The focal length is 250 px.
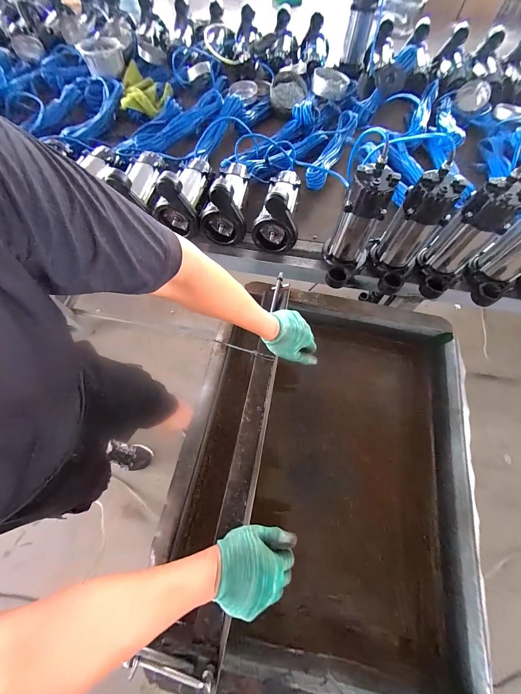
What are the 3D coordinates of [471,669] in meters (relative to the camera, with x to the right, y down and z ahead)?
(0.354, 0.542, 0.426)

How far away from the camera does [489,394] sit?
5.028 ft

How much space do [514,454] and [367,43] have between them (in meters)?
2.022

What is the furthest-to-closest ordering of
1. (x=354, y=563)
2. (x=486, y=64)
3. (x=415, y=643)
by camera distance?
(x=486, y=64)
(x=354, y=563)
(x=415, y=643)

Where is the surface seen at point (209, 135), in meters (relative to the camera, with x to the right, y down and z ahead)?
(-0.169, -0.696, 0.836)

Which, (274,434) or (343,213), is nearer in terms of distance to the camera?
(343,213)

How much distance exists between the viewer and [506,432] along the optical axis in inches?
54.42

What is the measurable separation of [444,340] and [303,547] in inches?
25.23

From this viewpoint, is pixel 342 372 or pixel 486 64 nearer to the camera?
pixel 342 372

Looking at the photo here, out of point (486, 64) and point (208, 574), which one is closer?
point (208, 574)

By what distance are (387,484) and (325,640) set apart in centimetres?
34.4

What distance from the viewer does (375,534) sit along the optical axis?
615 mm

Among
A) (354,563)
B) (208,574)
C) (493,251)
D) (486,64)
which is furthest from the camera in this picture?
(486,64)

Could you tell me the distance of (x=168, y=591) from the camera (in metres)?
0.342

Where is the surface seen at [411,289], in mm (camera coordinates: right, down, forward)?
(430, -164, 722)

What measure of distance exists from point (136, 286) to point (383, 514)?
0.752m

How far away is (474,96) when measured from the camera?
3.146 feet

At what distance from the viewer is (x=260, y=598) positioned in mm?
374

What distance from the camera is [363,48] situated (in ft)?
3.409

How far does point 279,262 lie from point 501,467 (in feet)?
5.216

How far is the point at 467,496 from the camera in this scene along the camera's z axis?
1.668 ft

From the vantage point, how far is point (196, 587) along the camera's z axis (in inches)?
14.26

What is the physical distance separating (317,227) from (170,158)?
0.530 m
